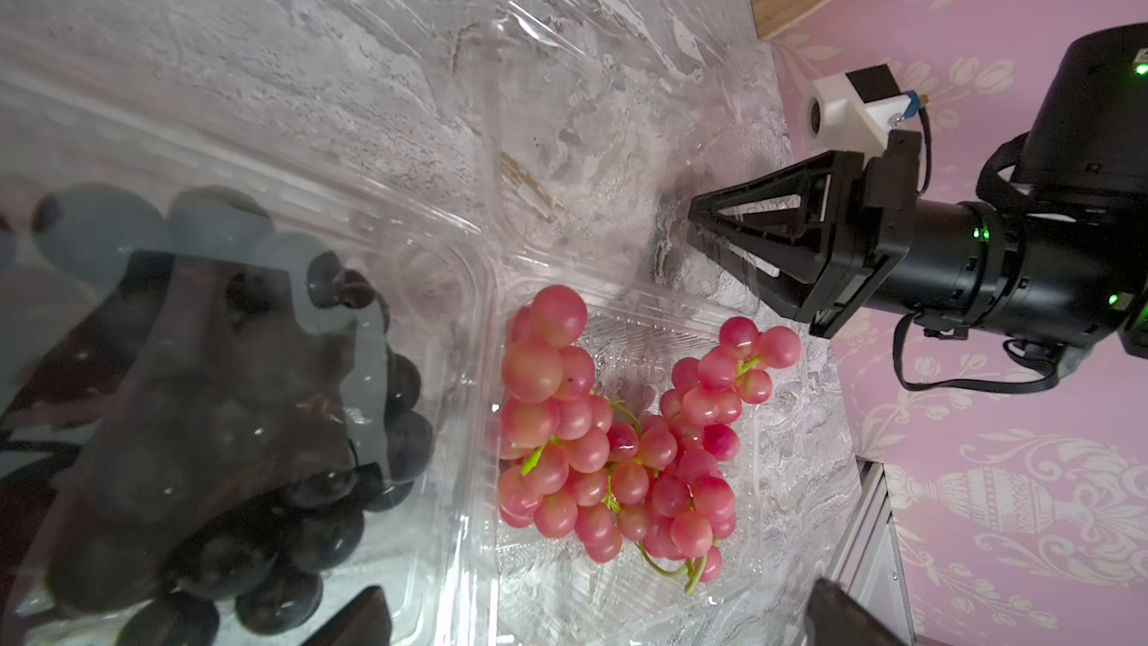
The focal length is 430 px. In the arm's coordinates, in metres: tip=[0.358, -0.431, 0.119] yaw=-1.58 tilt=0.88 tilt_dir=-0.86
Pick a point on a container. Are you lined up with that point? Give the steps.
Container: pixel (162, 389)
Spot straight below the gripper: (424, 509)
Error right in the image ≈ -0.073 m
Error up in the image ≈ 0.044 m
Image right, in the arm's axes = (cos(yaw), sin(yaw)) = (cos(-1.58), sin(-1.58)) = (-0.009, -1.000)
Image up, in the arm's axes = (-sin(yaw), cos(yaw)) = (1.000, -0.009)
Move = error right × image right + error up × image up = -0.073 × (-0.009, -1.000) + 0.044 × (1.000, -0.009) = (0.045, 0.073) m
Target = tip + move = (0.358, -0.431) + (0.045, 0.073) = (0.403, -0.358) m
Length of the move = √(0.045² + 0.073²) = 0.086 m
Lined up (within 0.02 m)? 0.086 ≥ 0.02, so no
